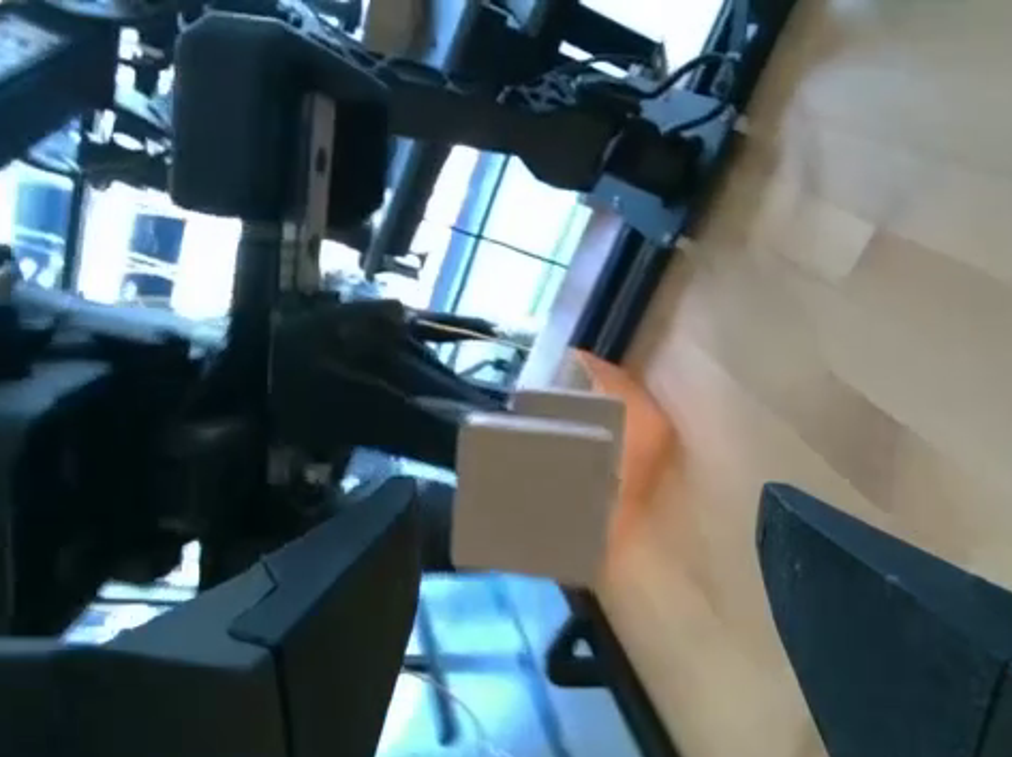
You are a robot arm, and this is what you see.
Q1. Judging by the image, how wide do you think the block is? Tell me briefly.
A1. 0.034 m wide.

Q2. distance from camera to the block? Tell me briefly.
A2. Approximately 0.155 m.

